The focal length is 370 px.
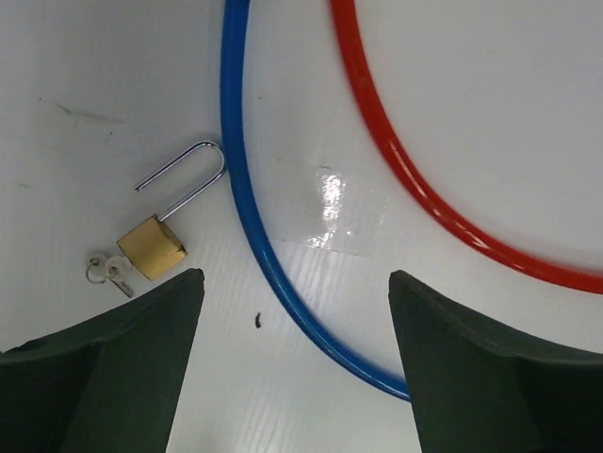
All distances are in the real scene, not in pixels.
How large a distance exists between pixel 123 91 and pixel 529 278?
0.932ft

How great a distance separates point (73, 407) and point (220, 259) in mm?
159

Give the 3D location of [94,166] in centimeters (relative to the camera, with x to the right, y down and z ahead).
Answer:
(-11.7, -3.6, 20.2)

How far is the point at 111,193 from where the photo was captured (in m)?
0.207

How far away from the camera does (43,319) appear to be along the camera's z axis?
8.74 inches

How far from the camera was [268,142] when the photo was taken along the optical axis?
21.0 cm

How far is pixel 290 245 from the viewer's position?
0.228 meters

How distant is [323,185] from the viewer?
22.1cm

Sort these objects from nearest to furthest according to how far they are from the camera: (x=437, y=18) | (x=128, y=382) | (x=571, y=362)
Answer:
(x=571, y=362), (x=128, y=382), (x=437, y=18)

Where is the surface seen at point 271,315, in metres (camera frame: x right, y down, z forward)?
(-0.021, 0.055, 0.239)

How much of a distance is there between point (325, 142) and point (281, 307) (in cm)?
10.7

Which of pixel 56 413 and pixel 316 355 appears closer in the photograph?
pixel 56 413

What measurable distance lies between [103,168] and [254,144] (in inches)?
3.37

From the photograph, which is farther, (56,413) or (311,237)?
(311,237)

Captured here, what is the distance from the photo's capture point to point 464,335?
0.083 m

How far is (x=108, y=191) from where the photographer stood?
206 millimetres

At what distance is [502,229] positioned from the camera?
0.243 metres
